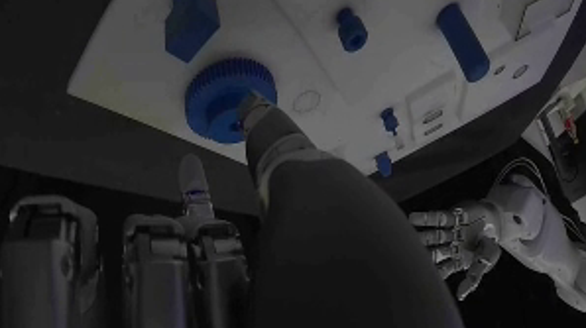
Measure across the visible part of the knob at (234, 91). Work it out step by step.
Actual span ≈ 5.2 cm
Edges: (198, 132), (259, 63)
Span in the image = √((259 - 198)² + (132 - 63)²) = 92 px
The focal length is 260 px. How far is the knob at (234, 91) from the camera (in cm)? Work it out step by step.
Distance = focal length × actual span / span in the image = 260 × 5.2 / 92 = 14.7 cm
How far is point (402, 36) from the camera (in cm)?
13.5
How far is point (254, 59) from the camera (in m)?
0.151
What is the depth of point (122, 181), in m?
0.242
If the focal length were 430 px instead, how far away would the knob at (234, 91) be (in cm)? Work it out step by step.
Distance = focal length × actual span / span in the image = 430 × 5.2 / 92 = 24.3 cm
